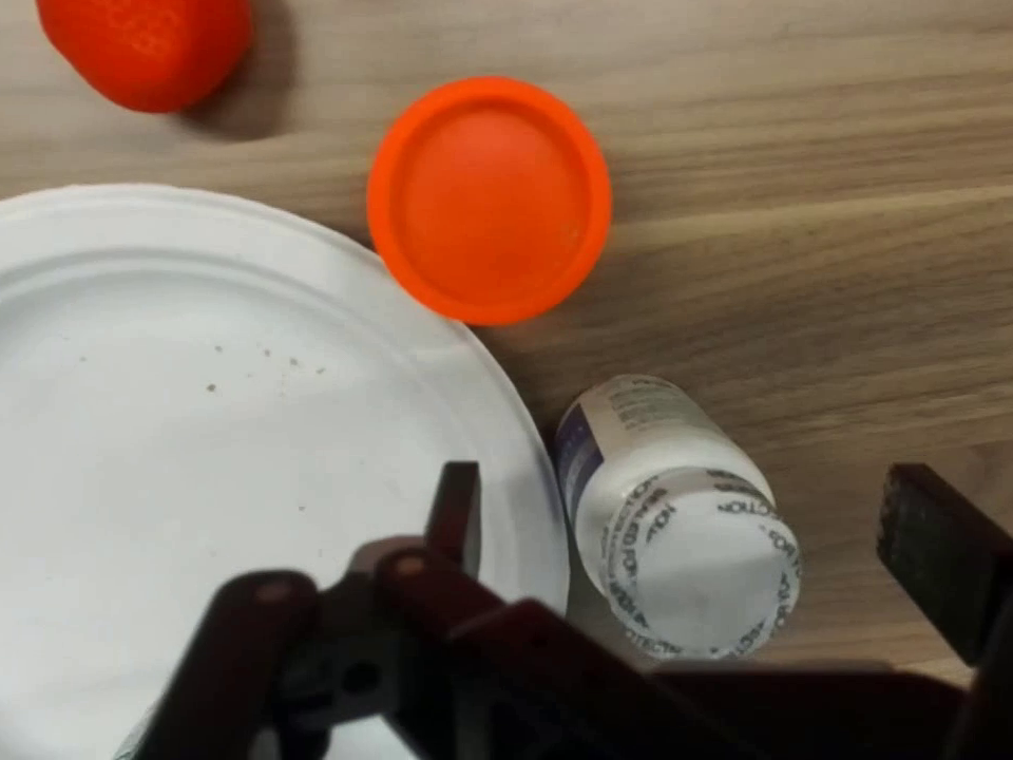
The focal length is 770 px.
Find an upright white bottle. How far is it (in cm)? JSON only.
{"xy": [684, 516], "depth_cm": 15.1}
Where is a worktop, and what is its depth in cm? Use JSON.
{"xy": [915, 231], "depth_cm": 22.6}
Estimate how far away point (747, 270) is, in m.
0.225
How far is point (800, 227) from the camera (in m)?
0.223
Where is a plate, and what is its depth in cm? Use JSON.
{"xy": [125, 442], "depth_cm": 22.2}
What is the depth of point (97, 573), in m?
0.233
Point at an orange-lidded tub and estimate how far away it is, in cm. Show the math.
Position in the image: (490, 202)
Edge pixels: (402, 113), (576, 288)
Size in the image = sqrt((576 - 402)^2 + (288 - 113)^2) = 247 px
True size: about 5.0 cm
Depth = focal length * true size / size in the image = 770 * 5.0 / 247 = 15.6 cm
